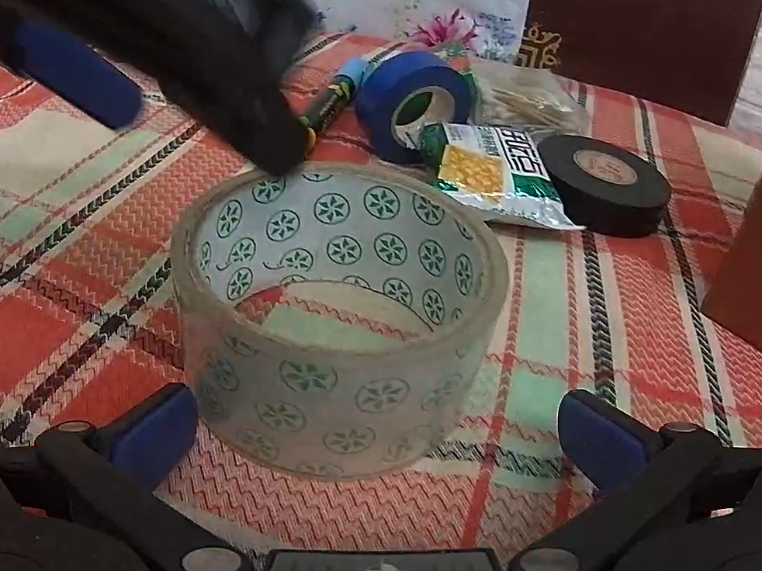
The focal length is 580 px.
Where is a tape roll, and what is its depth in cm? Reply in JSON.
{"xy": [393, 113], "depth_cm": 26.3}
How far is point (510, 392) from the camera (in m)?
0.17
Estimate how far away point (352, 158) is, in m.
0.27
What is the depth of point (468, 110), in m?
0.28
